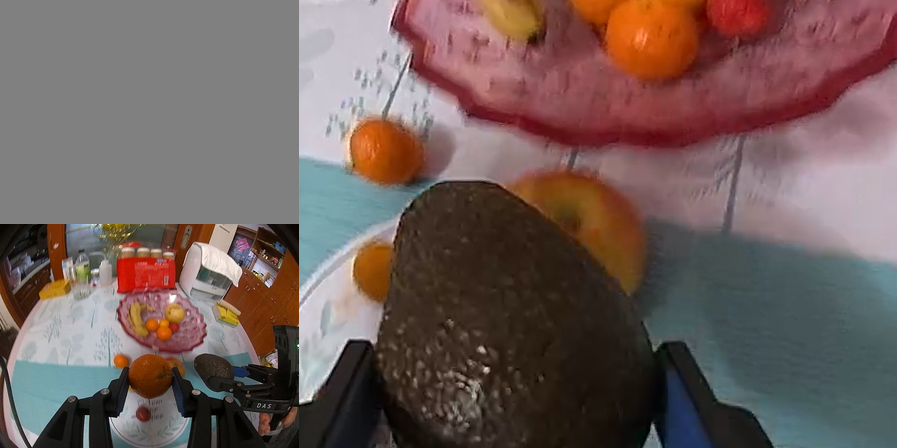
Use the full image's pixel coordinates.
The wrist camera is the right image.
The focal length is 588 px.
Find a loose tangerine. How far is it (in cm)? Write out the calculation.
Pixel: (386, 147)
Opposite edges: (347, 151), (426, 151)
Span in the image = 426 − 347 = 79 px
Real span ≈ 4.2 cm
Depth = focal length × real span ÷ span in the image = 588 × 4.2 ÷ 79 = 31.3 cm
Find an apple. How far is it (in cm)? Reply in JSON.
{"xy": [591, 214], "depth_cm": 21.7}
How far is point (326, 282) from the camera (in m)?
0.311
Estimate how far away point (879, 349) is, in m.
0.197
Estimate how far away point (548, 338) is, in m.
0.096
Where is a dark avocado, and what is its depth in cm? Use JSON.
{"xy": [514, 354], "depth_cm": 9.5}
